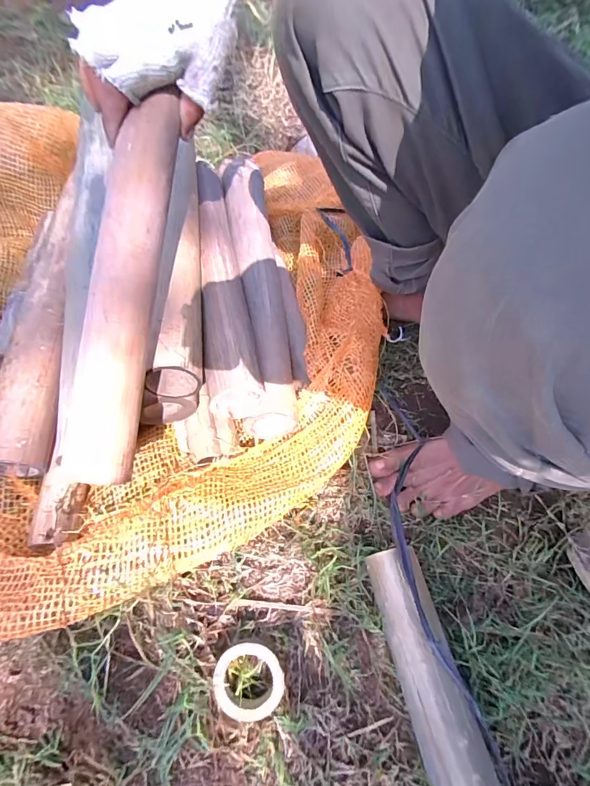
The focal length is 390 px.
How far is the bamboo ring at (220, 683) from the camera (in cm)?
36.2
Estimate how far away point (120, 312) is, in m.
0.30
